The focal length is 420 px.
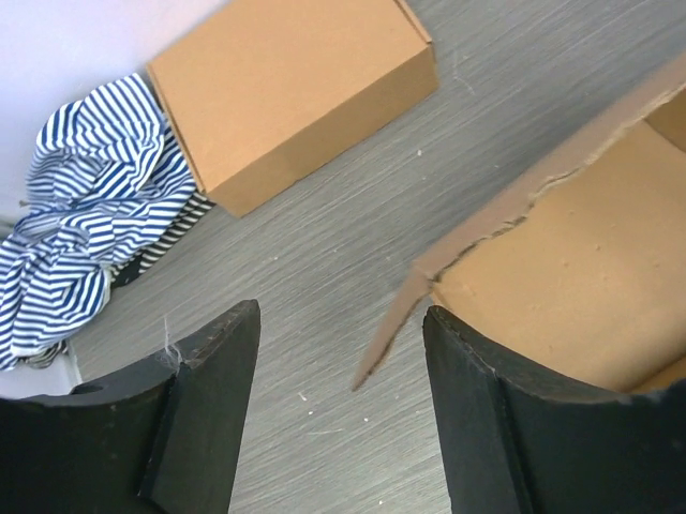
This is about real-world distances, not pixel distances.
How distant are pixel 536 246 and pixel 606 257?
0.183 feet

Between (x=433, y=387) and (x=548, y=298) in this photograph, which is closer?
(x=433, y=387)

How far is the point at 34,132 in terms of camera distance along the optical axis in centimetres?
47.4

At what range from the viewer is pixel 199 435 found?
0.296 ft

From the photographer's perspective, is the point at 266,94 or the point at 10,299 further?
the point at 10,299

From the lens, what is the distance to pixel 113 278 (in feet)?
1.584

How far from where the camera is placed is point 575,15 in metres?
0.407

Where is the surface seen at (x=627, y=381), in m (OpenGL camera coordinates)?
(0.227, -0.098, -0.332)

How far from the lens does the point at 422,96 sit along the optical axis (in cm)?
43.0

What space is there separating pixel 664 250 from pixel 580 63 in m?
0.191

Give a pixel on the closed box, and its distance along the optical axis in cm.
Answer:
(289,96), 40.5 cm

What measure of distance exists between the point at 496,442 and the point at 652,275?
0.348 meters

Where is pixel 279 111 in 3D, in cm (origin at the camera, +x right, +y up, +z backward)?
(-6.2, 14.2, -40.5)

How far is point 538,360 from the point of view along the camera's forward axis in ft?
1.158

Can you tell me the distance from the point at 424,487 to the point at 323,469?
9.6 centimetres

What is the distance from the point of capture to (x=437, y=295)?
0.384 metres

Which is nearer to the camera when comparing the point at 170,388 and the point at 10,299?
the point at 170,388

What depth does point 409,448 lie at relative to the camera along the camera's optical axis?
0.382 metres
